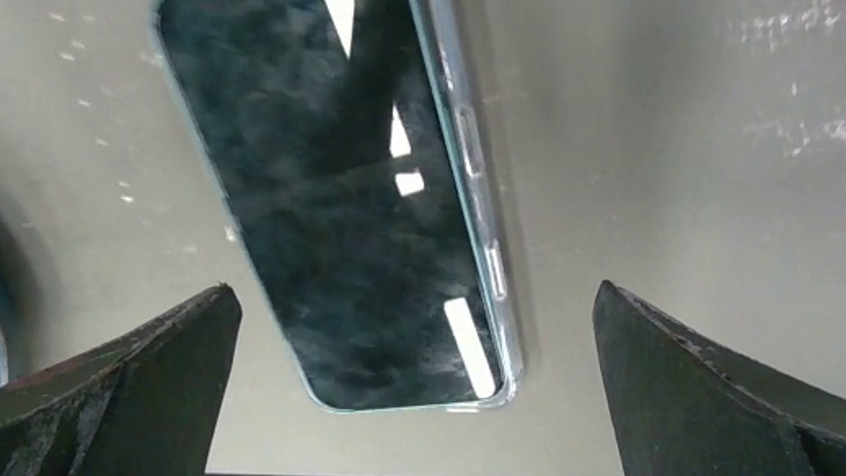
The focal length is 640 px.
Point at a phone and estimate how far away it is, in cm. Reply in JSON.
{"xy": [313, 57], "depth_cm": 16.4}
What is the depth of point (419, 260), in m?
0.185
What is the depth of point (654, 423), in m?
0.110
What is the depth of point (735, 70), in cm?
15.5
